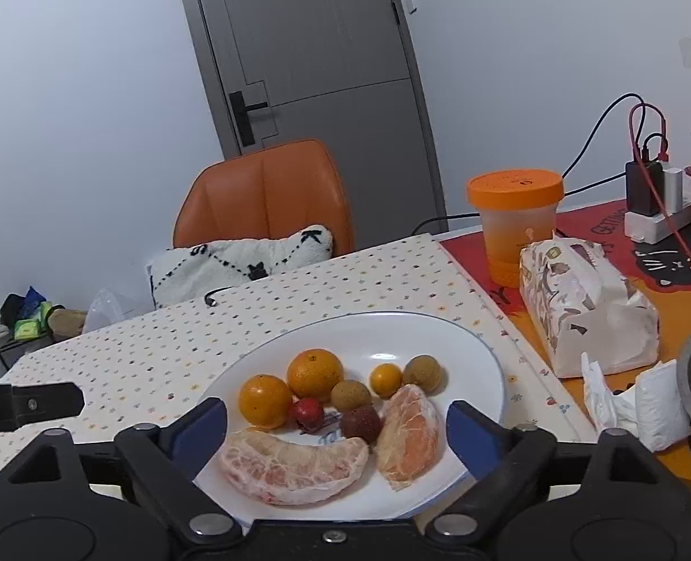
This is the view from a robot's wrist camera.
Would you say the orange chair at x=266, y=194 or the shorter wedge at x=408, y=441 is farther from the camera?
A) the orange chair B) the shorter wedge
A
From the camera's point of view, which is nearer: the small red fruit at x=306, y=413 or the dotted cream tablecloth at x=322, y=293?
A) the dotted cream tablecloth B) the small red fruit
B
Please tell me the depth of the patterned tissue pack at x=585, y=304 as seen from the camera.
A) 24.6 cm B) 54.1 cm
A
Report the point-to-point distance between the round white plate at x=479, y=360 and the dotted cream tablecloth at x=322, y=293.
A) 26.2 cm B) 15.0 cm
A
Is the orange-lidded translucent cup at x=515, y=221 nearer than 30 cm to the camera or not?
A) No B) Yes
A
Which is at a greater distance from the camera, the round white plate at x=479, y=360 or the white cushion at x=239, y=263?
A) the round white plate B) the white cushion
B
Depth estimate for the dark reddish-brown round fruit at x=360, y=423, please.
A) 24.5 cm B) 11.6 cm
A
